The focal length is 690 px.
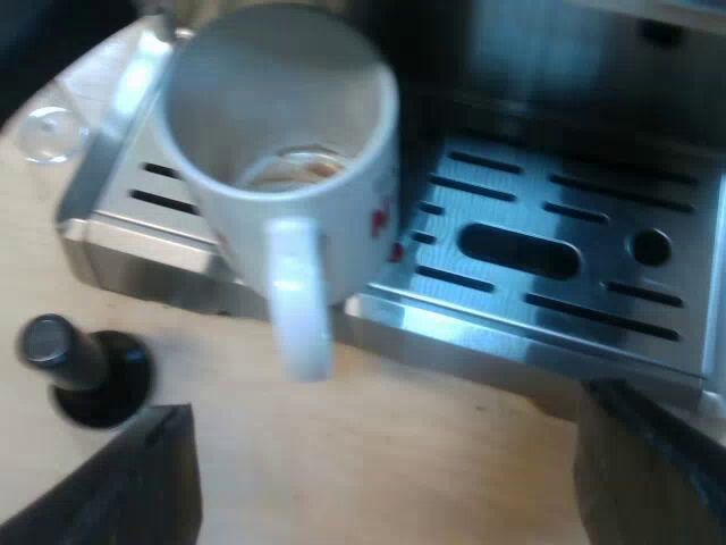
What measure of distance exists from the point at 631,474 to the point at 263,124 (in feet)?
0.770

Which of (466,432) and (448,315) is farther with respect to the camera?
(466,432)

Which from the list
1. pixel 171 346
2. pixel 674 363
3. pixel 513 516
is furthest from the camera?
pixel 171 346

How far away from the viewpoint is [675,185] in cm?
32.6

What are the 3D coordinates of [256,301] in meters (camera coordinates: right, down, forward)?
(-0.055, 0.008, 0.326)

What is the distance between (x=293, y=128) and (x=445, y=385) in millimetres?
147

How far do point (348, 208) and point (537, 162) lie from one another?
0.132 metres

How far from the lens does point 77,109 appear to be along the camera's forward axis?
0.408 m

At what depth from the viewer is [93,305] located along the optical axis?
370mm

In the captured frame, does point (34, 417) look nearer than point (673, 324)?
No

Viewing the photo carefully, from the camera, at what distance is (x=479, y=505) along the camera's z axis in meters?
0.326

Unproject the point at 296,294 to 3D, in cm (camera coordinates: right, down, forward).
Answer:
(-2.5, 0.3, 22.4)

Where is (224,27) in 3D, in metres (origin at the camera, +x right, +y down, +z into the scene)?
(-0.053, -0.092, 0.250)

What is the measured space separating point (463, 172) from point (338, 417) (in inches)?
5.30

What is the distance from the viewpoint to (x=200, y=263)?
1.051 ft

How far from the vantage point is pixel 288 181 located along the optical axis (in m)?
0.303

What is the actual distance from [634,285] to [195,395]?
0.708ft

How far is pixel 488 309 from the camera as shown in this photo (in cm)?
30.5

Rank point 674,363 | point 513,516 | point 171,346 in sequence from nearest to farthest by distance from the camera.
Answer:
point 674,363 → point 513,516 → point 171,346

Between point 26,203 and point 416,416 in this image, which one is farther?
point 26,203

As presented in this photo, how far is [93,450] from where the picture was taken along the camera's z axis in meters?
0.341

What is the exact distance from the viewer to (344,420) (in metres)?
0.343

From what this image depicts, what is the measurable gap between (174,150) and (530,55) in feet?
0.550
